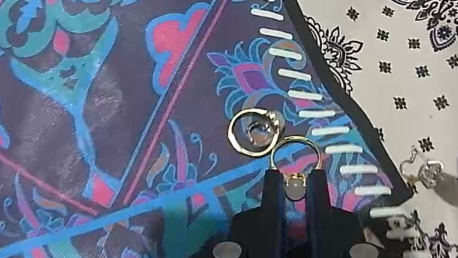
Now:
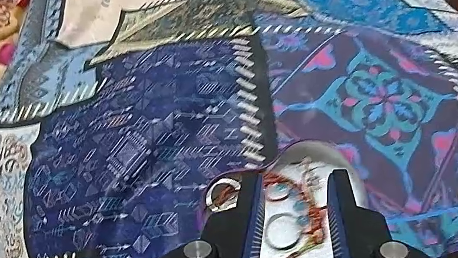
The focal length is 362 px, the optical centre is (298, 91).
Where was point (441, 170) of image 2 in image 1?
[171, 97]
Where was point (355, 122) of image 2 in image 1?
out of view
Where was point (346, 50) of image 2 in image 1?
out of view
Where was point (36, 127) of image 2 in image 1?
out of view
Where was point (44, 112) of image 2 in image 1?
out of view
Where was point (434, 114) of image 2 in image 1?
out of view
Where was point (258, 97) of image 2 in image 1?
out of view
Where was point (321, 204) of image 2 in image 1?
out of view
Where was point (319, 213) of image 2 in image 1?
out of view
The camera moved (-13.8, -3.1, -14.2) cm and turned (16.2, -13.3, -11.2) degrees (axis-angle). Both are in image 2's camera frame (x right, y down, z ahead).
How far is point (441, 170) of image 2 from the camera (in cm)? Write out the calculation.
Match in image 1: (171, 97)
Lens distortion: too large to triangulate
Depth by eye ≈ 27.5 cm
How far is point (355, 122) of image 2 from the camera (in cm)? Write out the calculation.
Match in image 1: out of view, so can't triangulate
Depth by eye ≈ 28.3 cm
